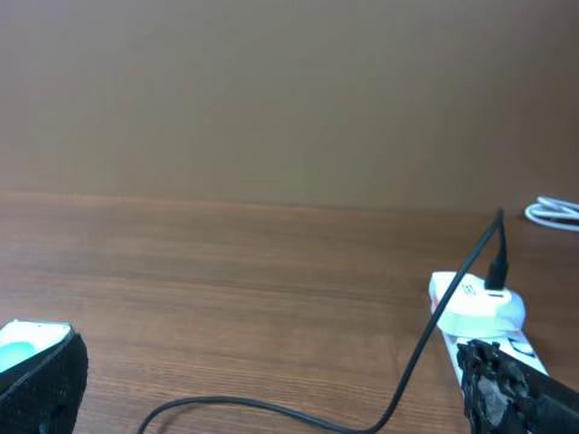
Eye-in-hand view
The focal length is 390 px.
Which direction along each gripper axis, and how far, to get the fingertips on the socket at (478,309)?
0.168 m right, 0.135 m down, 0.194 m forward
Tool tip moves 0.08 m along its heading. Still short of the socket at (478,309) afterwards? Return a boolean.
True
